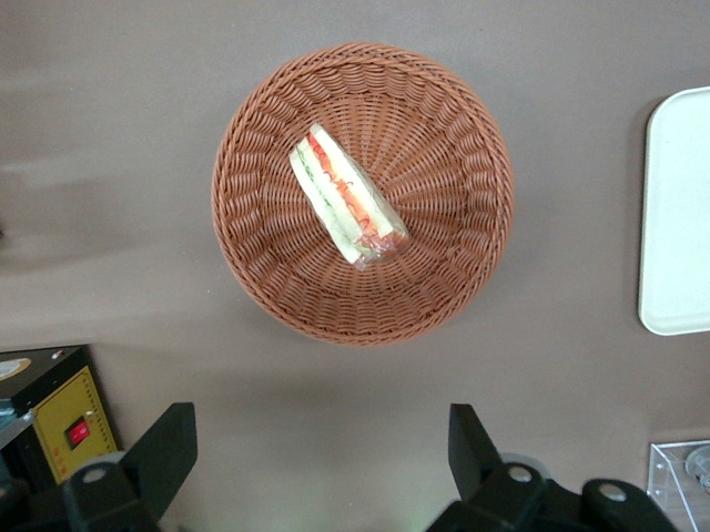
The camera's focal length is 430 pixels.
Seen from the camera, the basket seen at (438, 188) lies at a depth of 44.5cm.
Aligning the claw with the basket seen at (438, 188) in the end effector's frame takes 9.7cm to the right and 9.0cm up.
